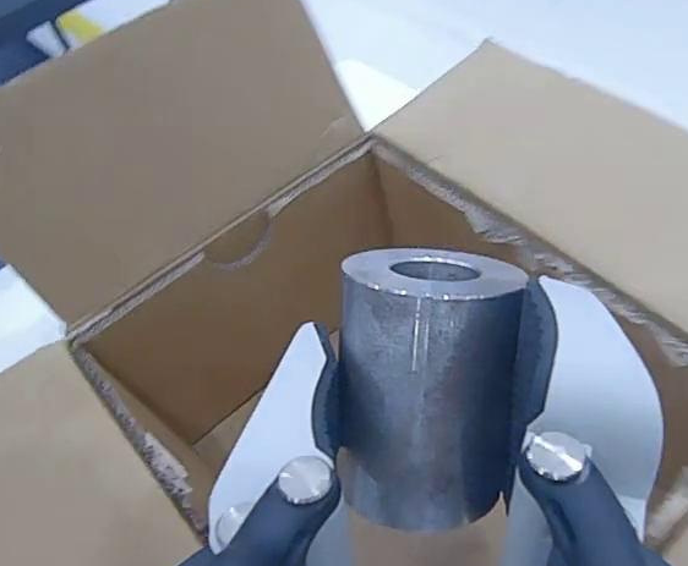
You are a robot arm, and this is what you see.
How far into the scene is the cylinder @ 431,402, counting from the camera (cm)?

Depth: 10.9 centimetres.

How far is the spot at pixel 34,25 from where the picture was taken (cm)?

The depth is 66.5 centimetres.

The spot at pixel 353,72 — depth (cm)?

Approximately 72.8 centimetres.

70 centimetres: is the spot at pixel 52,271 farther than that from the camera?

no

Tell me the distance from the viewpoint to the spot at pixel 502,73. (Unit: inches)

It's 16.0 inches away.

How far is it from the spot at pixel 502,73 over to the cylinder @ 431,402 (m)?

My estimate is 0.355 metres.

